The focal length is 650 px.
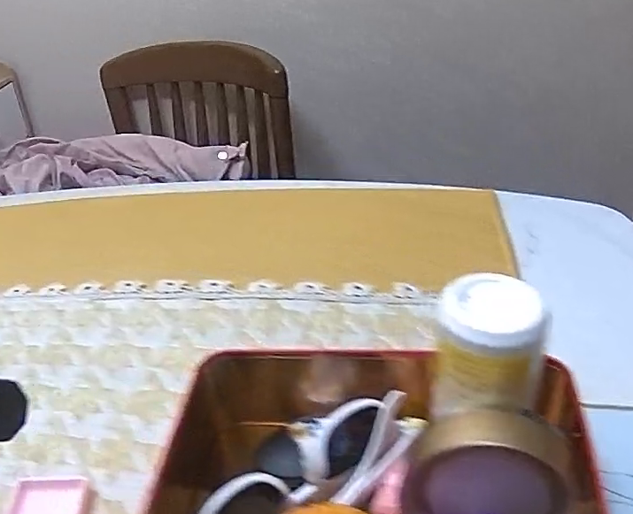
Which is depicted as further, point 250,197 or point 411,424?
point 250,197

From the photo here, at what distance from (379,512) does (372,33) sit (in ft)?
3.564

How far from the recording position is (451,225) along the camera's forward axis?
55.0cm

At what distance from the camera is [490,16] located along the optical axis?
3.833 feet

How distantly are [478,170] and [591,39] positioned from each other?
0.368 metres

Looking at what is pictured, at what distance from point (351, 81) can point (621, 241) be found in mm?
826

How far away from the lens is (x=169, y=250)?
21.46 inches

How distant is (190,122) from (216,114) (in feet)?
0.224

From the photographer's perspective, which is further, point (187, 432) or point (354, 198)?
point (354, 198)

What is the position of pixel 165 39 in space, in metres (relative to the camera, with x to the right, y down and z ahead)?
(-0.279, -0.446, 1.253)

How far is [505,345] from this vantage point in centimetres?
24.3

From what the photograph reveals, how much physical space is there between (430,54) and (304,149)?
1.071ft

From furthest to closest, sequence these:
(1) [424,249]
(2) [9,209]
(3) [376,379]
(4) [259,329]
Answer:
1. (2) [9,209]
2. (1) [424,249]
3. (4) [259,329]
4. (3) [376,379]

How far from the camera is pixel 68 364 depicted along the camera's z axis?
1.397ft

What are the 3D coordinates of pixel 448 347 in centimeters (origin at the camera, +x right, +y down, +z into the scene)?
(5.1, 3.3, 25.2)

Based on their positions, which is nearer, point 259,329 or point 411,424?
point 411,424

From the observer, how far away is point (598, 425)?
352mm

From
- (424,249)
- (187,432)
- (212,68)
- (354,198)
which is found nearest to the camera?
(187,432)

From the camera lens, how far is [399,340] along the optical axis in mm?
423

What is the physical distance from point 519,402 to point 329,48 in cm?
108.4

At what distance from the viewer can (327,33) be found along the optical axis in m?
1.222

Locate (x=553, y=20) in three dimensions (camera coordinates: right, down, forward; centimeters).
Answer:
(45.8, -46.6, 115.2)

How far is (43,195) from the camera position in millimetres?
693
